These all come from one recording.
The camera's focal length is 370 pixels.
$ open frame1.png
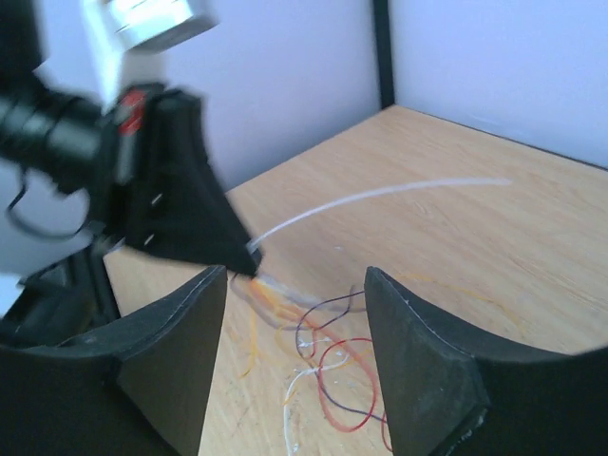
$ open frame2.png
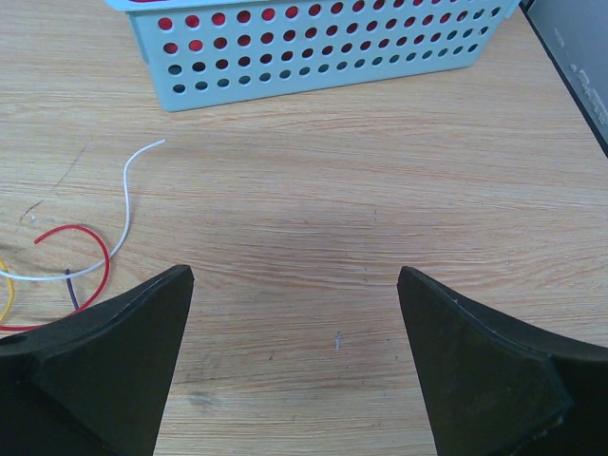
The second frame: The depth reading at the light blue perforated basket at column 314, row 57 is 261 mm.
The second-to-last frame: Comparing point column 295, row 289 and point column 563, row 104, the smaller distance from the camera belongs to point column 295, row 289.
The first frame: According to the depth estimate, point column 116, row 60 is 191 mm from the camera.
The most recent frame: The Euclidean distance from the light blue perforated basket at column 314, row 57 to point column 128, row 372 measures 235 mm.
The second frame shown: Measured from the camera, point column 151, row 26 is 203 mm away.
